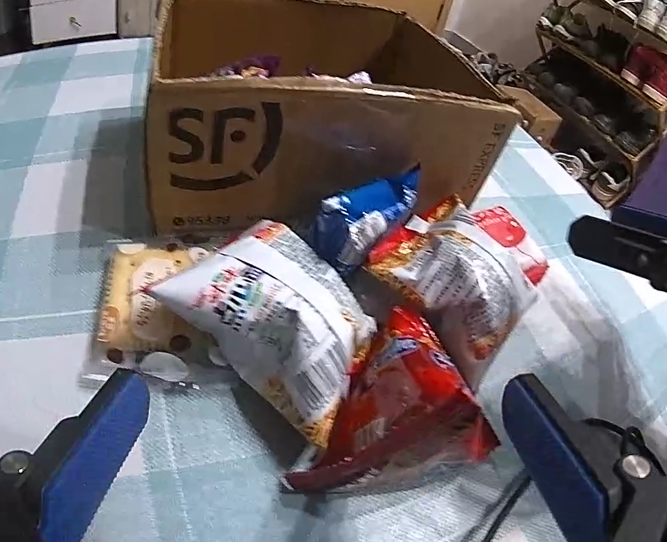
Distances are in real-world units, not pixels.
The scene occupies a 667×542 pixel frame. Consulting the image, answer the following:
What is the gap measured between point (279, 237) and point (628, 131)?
2.011 m

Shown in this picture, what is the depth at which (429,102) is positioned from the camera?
24.2cm

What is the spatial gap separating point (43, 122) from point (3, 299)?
24.1 centimetres

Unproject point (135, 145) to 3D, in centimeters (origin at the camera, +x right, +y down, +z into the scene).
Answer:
(-18.7, -11.7, 35.8)

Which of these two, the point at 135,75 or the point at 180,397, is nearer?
the point at 180,397

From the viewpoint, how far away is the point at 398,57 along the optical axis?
39.2 cm

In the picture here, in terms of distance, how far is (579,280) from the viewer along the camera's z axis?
1.190 feet

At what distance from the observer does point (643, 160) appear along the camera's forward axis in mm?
1512

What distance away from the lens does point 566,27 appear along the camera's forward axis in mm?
1613

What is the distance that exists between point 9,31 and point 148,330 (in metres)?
2.206

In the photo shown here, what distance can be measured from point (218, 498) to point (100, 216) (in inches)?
8.86

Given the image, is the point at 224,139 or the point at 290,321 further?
the point at 224,139

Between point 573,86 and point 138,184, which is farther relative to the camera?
point 573,86

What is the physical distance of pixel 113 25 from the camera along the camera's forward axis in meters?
1.557

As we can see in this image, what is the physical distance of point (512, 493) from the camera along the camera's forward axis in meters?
0.216

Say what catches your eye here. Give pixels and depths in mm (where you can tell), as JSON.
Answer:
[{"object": "blue packet", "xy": [365, 222], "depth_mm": 237}, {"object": "red bag", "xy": [406, 405]}, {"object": "flat biscuit packet", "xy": [138, 301]}, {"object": "white chip bag", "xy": [268, 328], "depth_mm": 195}, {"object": "cardboard box", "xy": [309, 149], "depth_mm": 245}]

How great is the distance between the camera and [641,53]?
1.306 metres

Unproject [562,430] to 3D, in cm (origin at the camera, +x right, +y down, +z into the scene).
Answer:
(5.2, 3.7, 8.2)
